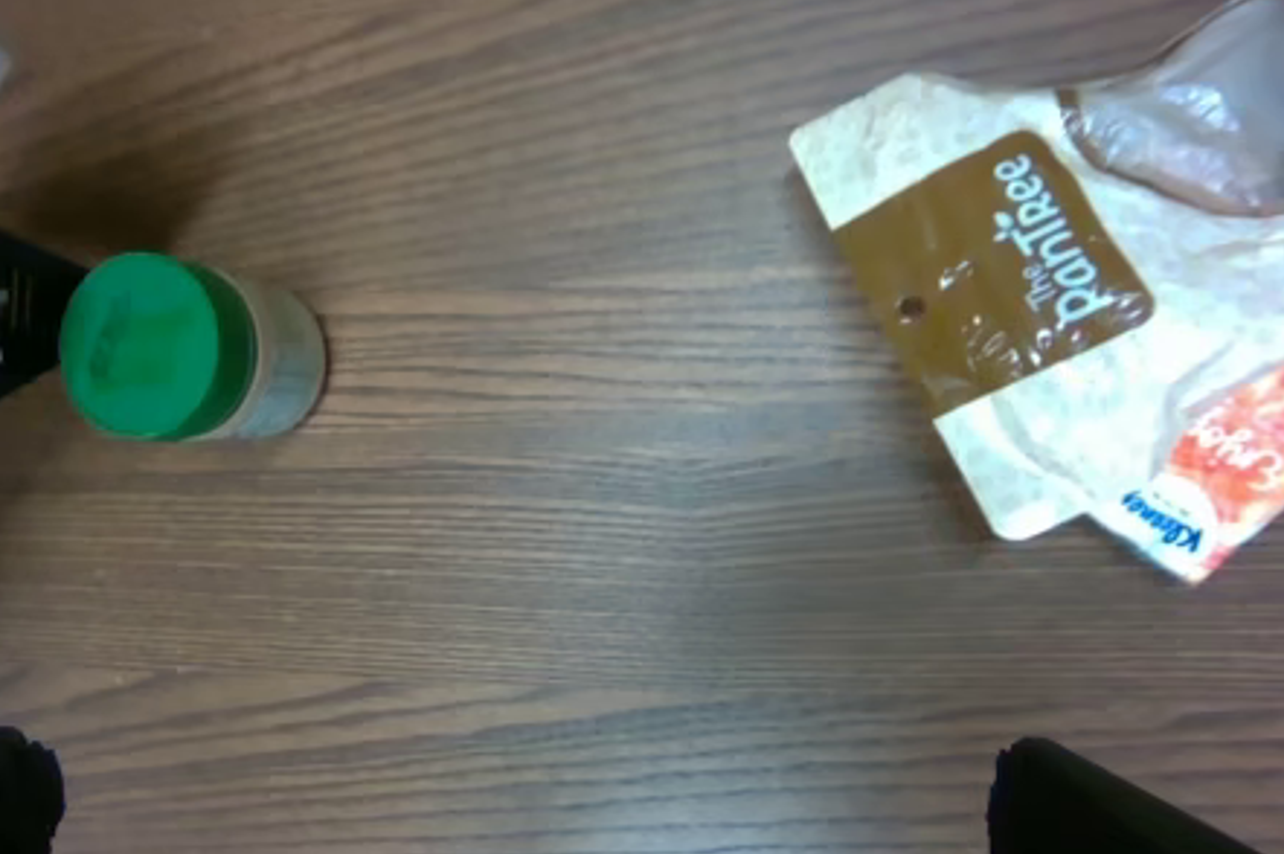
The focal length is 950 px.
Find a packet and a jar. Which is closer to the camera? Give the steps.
Packet: pixel (1114, 236), depth ≈ 26.4 cm
Jar: pixel (190, 341), depth ≈ 32.5 cm
Compare the depths: 26.4 < 32.5
Closer to the camera: packet
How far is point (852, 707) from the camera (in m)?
0.35
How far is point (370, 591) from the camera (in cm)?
39.9
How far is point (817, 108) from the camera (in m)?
0.35
